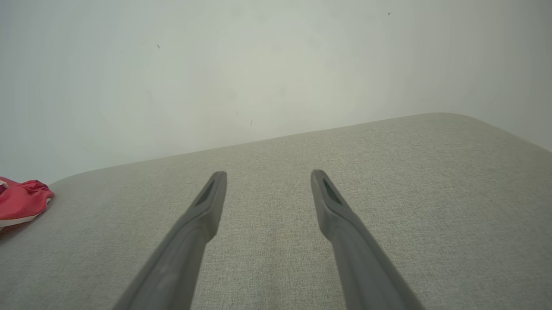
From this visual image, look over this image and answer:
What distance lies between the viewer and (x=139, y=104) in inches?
24.40

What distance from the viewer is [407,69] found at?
53.4 cm

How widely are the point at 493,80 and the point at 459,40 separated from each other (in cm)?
15.6

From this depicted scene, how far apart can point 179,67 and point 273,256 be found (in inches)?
22.77

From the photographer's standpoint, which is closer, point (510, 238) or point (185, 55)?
point (510, 238)

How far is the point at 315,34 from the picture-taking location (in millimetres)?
511

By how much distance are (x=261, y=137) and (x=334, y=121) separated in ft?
0.726

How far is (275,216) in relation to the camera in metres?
0.250

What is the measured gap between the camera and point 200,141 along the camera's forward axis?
0.666 meters

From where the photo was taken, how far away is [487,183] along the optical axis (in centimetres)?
23.4

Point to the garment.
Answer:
(21, 199)

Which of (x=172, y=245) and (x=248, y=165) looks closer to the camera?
(x=172, y=245)

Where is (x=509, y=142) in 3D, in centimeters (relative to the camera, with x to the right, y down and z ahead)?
(34.8, -4.4, 30.0)

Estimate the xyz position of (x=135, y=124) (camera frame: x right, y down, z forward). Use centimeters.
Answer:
(-45.3, -15.0, 65.0)

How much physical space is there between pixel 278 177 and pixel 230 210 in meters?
0.087

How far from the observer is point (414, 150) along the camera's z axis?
316 millimetres

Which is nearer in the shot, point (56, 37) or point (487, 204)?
point (487, 204)

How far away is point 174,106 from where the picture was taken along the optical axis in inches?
24.27
